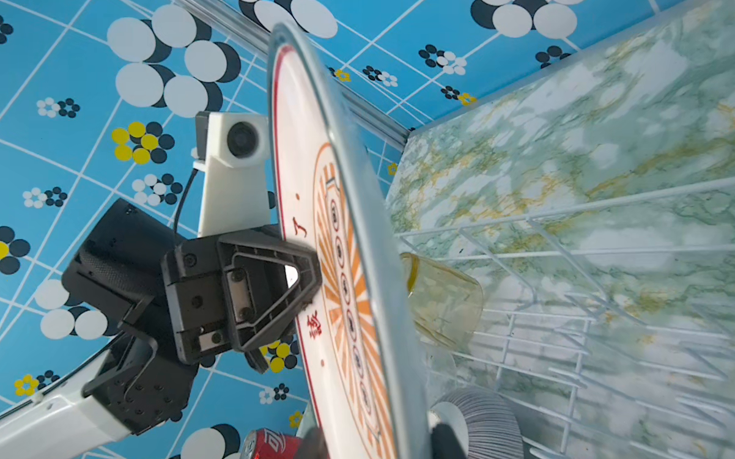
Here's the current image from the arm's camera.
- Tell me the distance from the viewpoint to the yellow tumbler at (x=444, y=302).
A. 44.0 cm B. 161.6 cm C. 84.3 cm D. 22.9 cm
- A
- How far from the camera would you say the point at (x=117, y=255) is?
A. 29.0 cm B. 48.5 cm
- A
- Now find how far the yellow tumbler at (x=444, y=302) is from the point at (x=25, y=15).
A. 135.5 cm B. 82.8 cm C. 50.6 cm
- B
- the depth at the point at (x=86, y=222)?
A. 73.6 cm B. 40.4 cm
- A
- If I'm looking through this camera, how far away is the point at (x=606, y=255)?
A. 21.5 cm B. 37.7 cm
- B
